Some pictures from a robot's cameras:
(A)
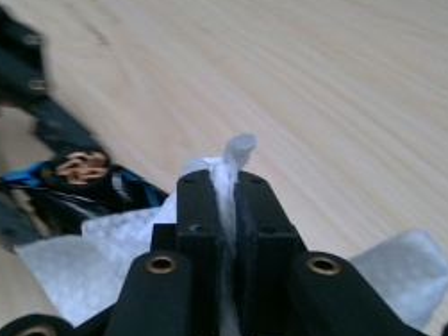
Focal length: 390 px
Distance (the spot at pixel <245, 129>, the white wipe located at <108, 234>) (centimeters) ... 16.3
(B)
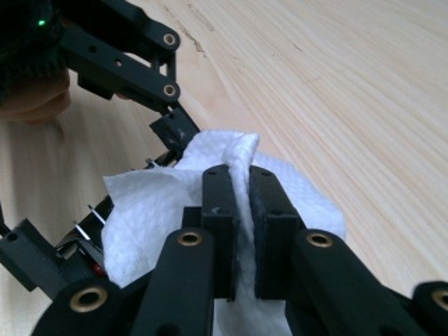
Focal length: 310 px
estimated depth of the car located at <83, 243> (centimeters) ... 9.9
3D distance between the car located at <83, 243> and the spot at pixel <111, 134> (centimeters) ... 10.4
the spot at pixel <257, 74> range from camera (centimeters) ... 24.0
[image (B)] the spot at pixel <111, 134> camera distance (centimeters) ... 18.9
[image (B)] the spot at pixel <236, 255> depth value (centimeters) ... 8.5
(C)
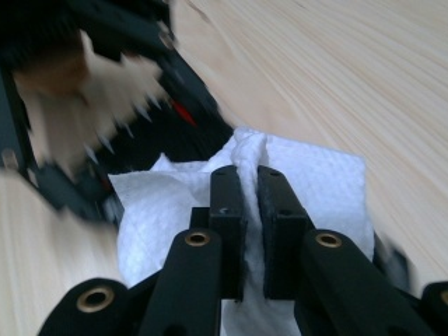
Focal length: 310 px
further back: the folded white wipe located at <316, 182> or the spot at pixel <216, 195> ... folded white wipe located at <316, 182>
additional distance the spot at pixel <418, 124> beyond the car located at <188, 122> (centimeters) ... 3.0
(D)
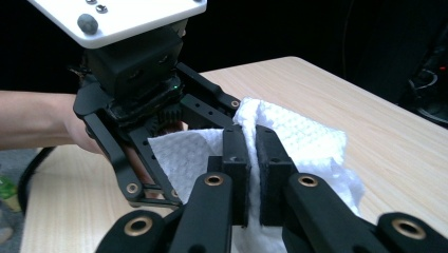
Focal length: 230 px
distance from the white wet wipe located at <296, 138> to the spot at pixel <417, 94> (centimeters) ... 178.1
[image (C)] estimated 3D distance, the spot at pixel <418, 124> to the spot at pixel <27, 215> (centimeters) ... 22.8
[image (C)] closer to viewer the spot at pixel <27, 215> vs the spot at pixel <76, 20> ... spot at pixel <76, 20>
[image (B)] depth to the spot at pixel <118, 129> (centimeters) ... 19.3
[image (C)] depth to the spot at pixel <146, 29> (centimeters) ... 14.0
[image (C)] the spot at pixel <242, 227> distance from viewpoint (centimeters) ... 7.5
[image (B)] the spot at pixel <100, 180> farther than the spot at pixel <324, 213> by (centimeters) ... 6.7
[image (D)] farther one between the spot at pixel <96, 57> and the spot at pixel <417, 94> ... spot at pixel <417, 94>
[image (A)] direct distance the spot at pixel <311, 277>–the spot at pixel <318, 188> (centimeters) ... 15.8
